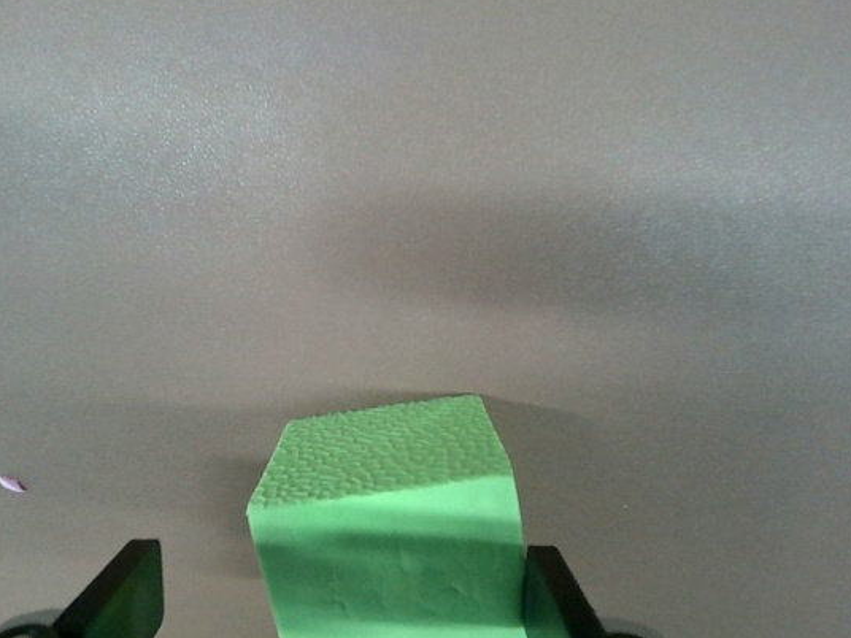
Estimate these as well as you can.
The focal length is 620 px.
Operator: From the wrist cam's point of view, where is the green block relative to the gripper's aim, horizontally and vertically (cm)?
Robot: 1.1 cm to the right; 2.6 cm up.
